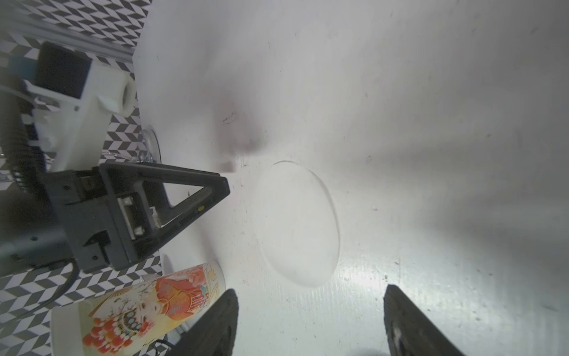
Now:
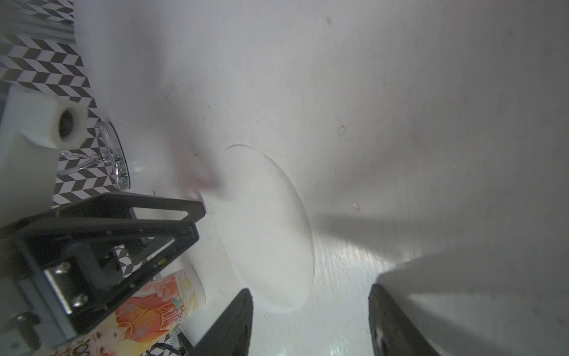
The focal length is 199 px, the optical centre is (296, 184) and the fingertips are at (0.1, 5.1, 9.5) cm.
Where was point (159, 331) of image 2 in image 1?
[187, 312]
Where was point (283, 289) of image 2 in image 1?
[309, 273]
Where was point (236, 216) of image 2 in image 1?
[274, 214]
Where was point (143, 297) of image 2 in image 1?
[178, 280]
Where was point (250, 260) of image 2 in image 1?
[281, 250]
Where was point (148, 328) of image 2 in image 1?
[180, 308]
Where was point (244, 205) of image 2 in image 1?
[283, 205]
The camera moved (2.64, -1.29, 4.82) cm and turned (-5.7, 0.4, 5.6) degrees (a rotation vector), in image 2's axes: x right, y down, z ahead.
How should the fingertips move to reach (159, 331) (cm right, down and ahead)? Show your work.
In image 1: (187, 312)
Lens distortion: small
Without the rotation = (187, 312) rotated by (5.7, -0.4, -5.6) degrees = (203, 295)
Disparity in x = 203 − 159 = 44 px
Pixels from centre = 203 − 296 = -93 px
Depth = (focal length × move right − pixels from centre × move ahead) ÷ disparity = (199 × 2.64 − (-93) × 4.82) ÷ 44 = (525.36 − (-448.26)) ÷ 44 = 973.62 ÷ 44 = 22.1 cm
Right of the camera ≈ -15.3 cm
Down from the camera ≈ 15.2 cm
Offset = (right, down, depth) − fingertips = (-15.3, 15.2, 22.1) − (0.1, 5.1, 9.5) = (-15.4, 10.1, 12.6) cm
Would closing now pinch that exact spot? no
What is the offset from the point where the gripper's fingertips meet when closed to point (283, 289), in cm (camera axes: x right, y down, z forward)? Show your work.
In image 1: (309, 273)
Lens distortion: small
Without the rotation = (309, 273) rotated by (5.7, -0.4, -5.6) degrees = (314, 249)
Disparity in y = 249 − 289 = -40 px
Pixels from centre = 249 − 184 = 65 px
Depth = (focal length × move down − pixels from centre × move ahead) ÷ disparity = (199 × (-1.29) − 65 × 4.82) ÷ (-40) = (-256.71 − 313.3) ÷ (-40) = -570.01 ÷ (-40) = 14.3 cm
Right of the camera ≈ -0.9 cm
Down from the camera ≈ 7.0 cm
Offset = (right, down, depth) − fingertips = (-0.9, 7.0, 14.3) − (0.1, 5.1, 9.5) = (-1.0, 1.9, 4.8) cm
Would closing now pinch that exact spot? no
